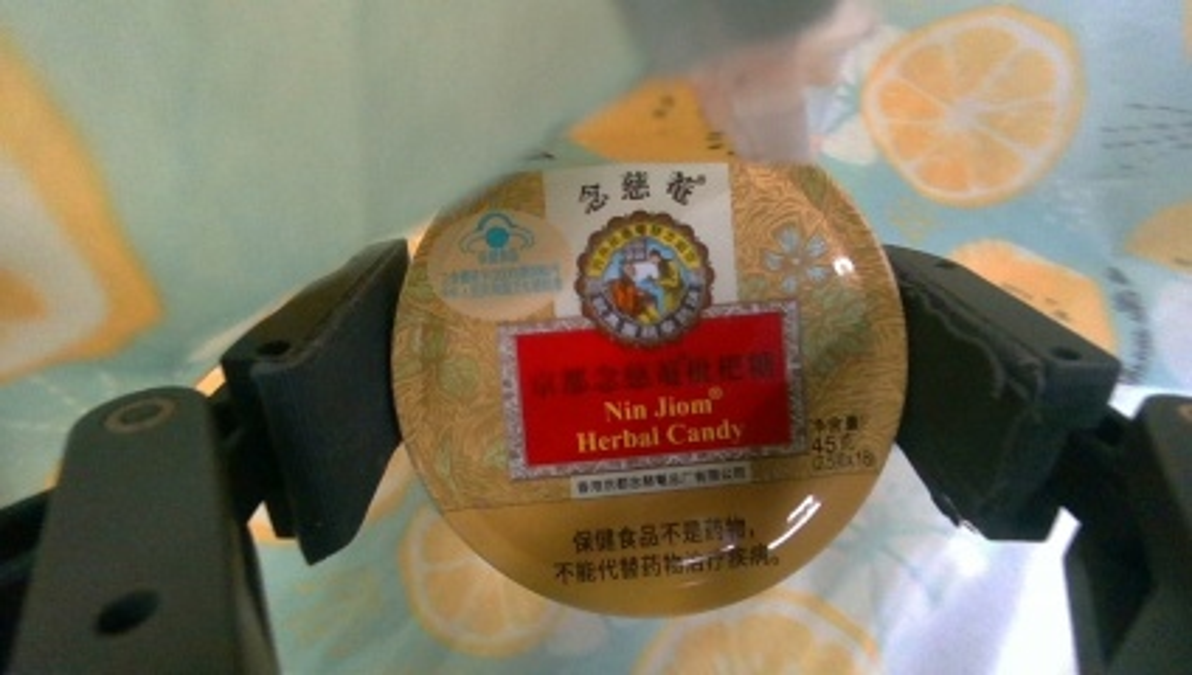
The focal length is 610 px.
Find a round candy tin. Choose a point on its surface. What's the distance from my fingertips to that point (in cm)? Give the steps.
Where the fingertips would meet: pixel (623, 311), depth ~ 10.8 cm
Round candy tin: pixel (650, 341), depth ~ 7.5 cm
Forward = object depth - fingertip depth = 7.5 - 10.8 = -3.3 cm
Right of the fingertips ~ 0.2 cm
Down from the fingertips ~ 0.5 cm
Straight-line distance = sqrt(forward**2 + right**2 + down**2) = sqrt((-3.3)**2 + 0.2**2 + 0.5**2) = 3.3 cm
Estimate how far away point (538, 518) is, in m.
0.08
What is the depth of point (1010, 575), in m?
0.13
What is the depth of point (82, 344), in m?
0.12
